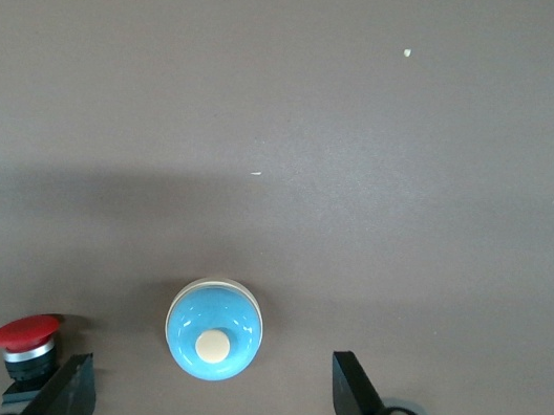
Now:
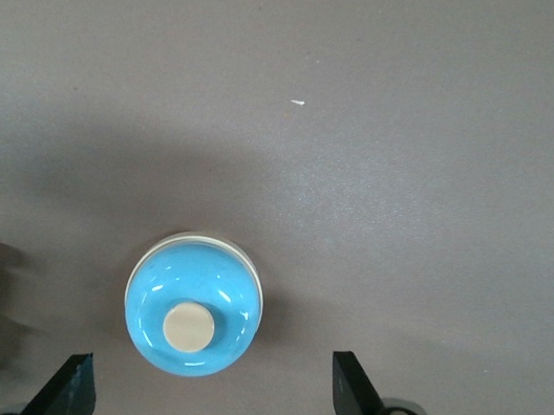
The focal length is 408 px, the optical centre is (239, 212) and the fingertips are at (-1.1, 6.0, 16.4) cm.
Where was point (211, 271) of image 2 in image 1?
[220, 305]
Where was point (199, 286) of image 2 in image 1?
[214, 317]
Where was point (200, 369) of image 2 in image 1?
[228, 373]
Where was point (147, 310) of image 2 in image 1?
[183, 340]
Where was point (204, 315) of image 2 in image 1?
[221, 336]
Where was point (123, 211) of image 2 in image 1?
[151, 274]
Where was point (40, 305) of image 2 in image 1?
[108, 352]
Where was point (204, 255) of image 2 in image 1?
[213, 295]
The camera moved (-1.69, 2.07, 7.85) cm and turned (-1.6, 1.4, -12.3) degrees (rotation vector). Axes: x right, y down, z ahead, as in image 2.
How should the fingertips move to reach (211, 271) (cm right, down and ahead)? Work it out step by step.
Same point in image 1: (220, 305)
Lens distortion: small
Without the rotation = (220, 305) rotated by (1.6, -1.4, 12.3) degrees = (192, 286)
Parallax in x = 192 − 211 = -19 px
Pixels from centre = 192 − 239 = -47 px
Depth = (focal length × move right − pixels from centre × move ahead) ÷ parallax = (408 × (-1.69) − (-47) × 7.85) ÷ (-19) = (-689.52 − (-368.95)) ÷ (-19) = -320.57 ÷ (-19) = 16.9 cm
Right of the camera = (x − centre x) × depth ÷ focal length = (211 − 239) × 16.9 ÷ 408 = -1.2 cm
Down from the camera = (y − centre y) × depth ÷ focal length = (271 − 212) × 16.9 ÷ 408 = 2.4 cm
Offset = (right, down, depth) − fingertips = (-1.2, 2.4, 16.9) − (-1.1, 6.0, 16.4) = (-0.1, -3.6, 0.5) cm
Would the fingertips close on that exact spot? no
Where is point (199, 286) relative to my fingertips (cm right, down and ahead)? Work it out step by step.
Same point in image 1: (214, 317)
Lens distortion: small
Without the rotation = (214, 317) rotated by (1.6, -1.4, 12.3) degrees = (184, 297)
Parallax in x = 184 − 199 = -15 px
Pixels from centre = 184 − 239 = -55 px
Depth = (focal length × move right − pixels from centre × move ahead) ÷ parallax = (408 × (-1.69) − (-55) × 7.85) ÷ (-15) = (-689.52 − (-431.75)) ÷ (-15) = -257.77 ÷ (-15) = 17.2 cm
Right of the camera = (x − centre x) × depth ÷ focal length = (199 − 239) × 17.2 ÷ 408 = -1.7 cm
Down from the camera = (y − centre y) × depth ÷ focal length = (286 − 212) × 17.2 ÷ 408 = 3.1 cm
Offset = (right, down, depth) − fingertips = (-1.7, 3.1, 17.2) − (-1.1, 6.0, 16.4) = (-0.6, -2.9, 0.8) cm
Would the fingertips close on that exact spot? no
